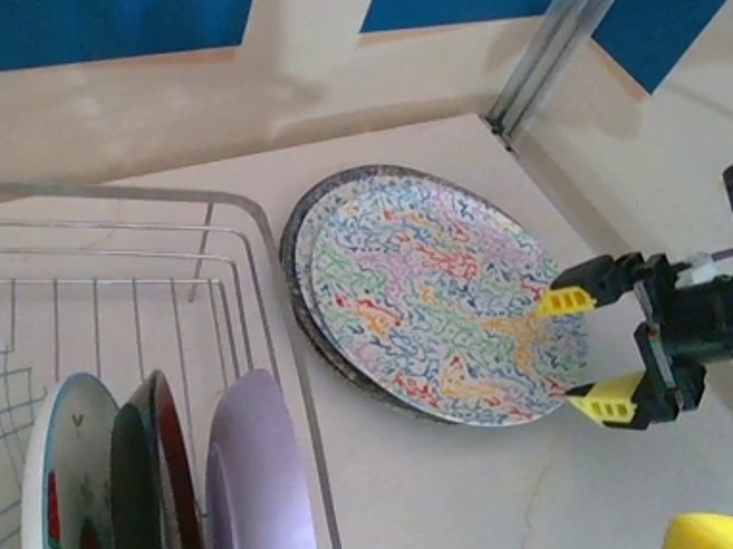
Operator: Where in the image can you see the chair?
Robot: This image doesn't seem to have a chair in it.
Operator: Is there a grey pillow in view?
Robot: No.
Operator: Locate the dish rack with one point.
Robot: column 8, row 192
